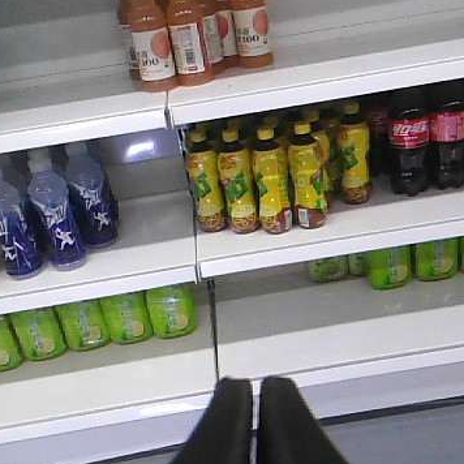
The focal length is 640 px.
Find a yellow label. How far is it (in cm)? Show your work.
Pixel: (353, 137)
Edge pixels: (353, 125), (353, 187)
Apparent size = 187 − 125 = 62 px
True size ≈ 12.4 cm
Depth = focal length × true size / apparent size = 640 × 12.4 / 62 = 128.0 cm
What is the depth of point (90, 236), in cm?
130.9
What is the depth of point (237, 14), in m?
1.190
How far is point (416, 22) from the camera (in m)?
1.360
